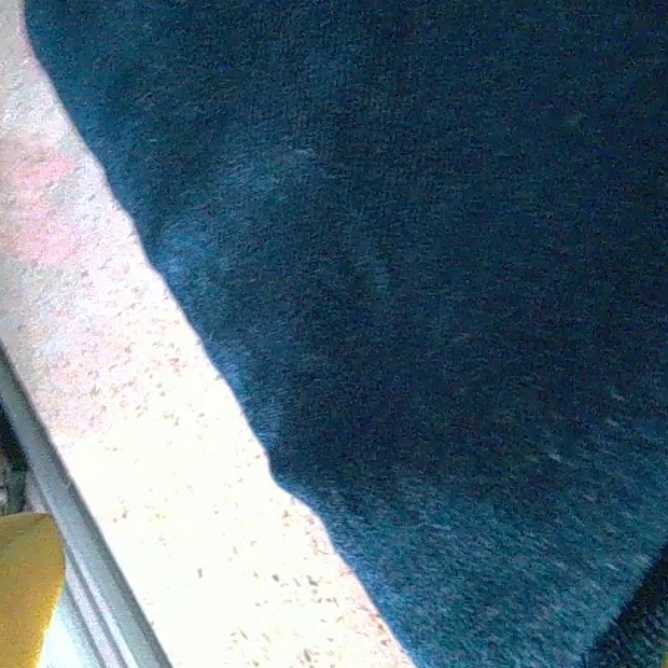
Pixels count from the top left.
Aligning the claw with the denim near (378,115) in the tool frame takes 0.9 centimeters to the right and 6.2 centimeters up.
From the lens, the denim near (378,115) is about 9.1 centimeters away.
